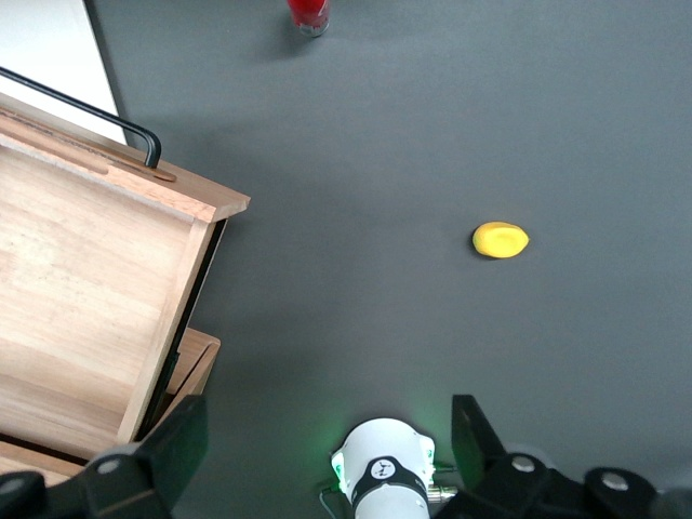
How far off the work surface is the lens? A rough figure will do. 653 millimetres
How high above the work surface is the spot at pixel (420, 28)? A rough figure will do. 0 millimetres
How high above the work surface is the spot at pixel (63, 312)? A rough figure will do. 214 millimetres
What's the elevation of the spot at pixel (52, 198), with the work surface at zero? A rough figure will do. 207 millimetres
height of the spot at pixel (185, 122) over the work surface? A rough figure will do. 0 millimetres
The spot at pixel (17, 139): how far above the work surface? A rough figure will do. 296 millimetres
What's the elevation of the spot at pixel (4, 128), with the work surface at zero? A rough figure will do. 289 millimetres
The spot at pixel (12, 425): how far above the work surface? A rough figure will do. 282 millimetres
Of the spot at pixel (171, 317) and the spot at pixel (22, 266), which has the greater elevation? the spot at pixel (171, 317)
